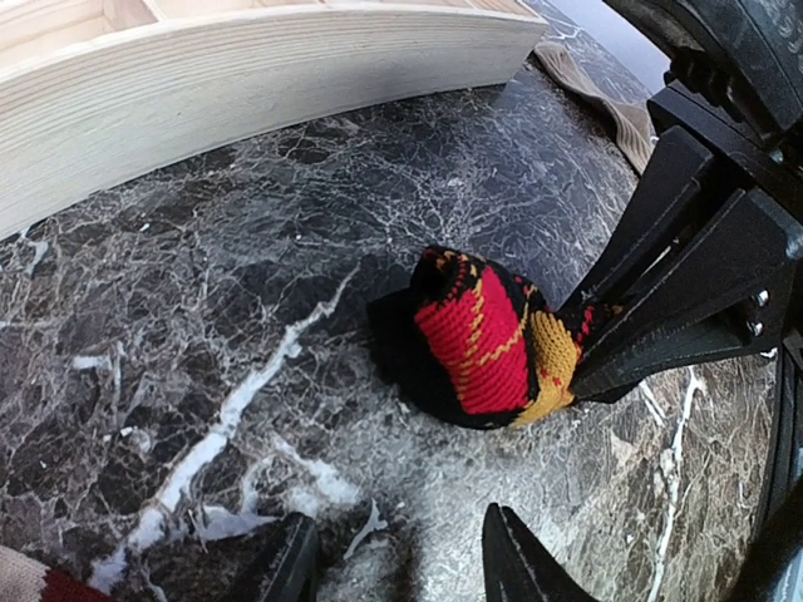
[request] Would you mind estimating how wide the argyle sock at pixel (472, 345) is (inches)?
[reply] Roughly 2.5 in
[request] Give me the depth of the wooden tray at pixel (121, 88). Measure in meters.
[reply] Roughly 0.091 m
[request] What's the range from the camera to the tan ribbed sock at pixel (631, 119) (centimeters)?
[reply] Roughly 30.7 cm
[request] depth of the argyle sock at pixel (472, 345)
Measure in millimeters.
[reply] Roughly 95 mm
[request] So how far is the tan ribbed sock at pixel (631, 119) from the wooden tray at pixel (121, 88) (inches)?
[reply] Roughly 14.4 in
